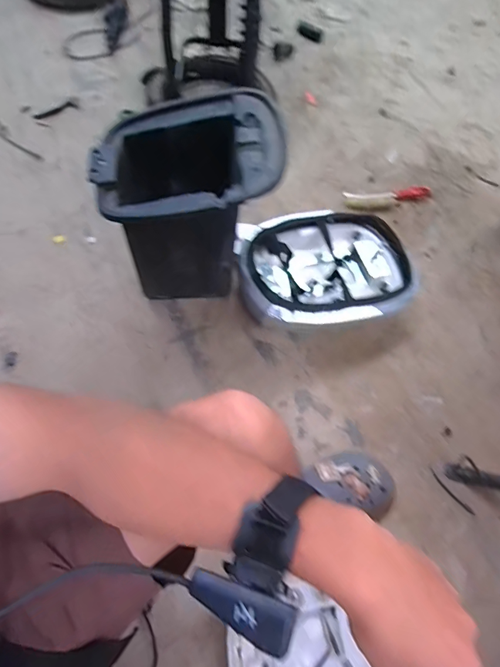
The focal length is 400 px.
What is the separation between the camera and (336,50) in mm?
1311

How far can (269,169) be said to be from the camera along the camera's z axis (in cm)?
59.0

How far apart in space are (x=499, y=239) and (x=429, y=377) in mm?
454

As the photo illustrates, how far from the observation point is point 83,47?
4.048 feet

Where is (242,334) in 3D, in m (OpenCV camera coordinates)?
(-0.017, 0.002, 0.844)

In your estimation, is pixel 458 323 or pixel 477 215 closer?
pixel 458 323

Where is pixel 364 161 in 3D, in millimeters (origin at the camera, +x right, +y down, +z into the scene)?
(311, -467, 1091)

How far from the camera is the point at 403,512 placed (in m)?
0.719

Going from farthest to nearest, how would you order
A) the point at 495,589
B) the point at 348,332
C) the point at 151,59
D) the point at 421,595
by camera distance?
the point at 151,59
the point at 348,332
the point at 495,589
the point at 421,595

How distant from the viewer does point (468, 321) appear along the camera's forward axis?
2.940 ft

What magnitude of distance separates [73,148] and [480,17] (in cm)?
150.1

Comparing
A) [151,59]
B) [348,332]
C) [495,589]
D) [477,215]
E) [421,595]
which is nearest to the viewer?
[421,595]

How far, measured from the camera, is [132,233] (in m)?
0.634

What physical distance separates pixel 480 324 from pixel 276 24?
115.1 centimetres

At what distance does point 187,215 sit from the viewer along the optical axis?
580 millimetres

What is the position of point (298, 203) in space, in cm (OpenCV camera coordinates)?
(12.3, -33.0, 101.6)

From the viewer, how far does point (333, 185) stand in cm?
104.4

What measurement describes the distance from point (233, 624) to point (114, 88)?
137.1 cm

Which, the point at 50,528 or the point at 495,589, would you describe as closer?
the point at 50,528

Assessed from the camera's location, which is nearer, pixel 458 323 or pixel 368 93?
pixel 458 323

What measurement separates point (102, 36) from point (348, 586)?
151.3cm

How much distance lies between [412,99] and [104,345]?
115.8 centimetres

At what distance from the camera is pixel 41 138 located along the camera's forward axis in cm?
101.8
